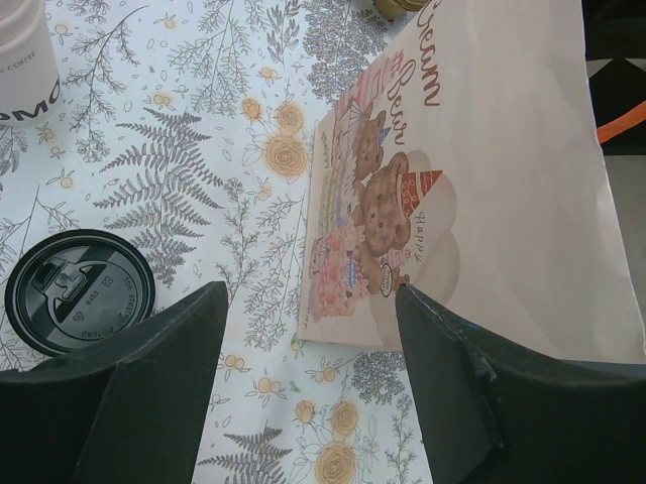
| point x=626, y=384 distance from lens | 4 centimeters. |
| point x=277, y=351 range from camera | 35 centimeters. |
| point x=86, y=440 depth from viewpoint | 6 centimeters. |
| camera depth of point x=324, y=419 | 35 centimeters. |
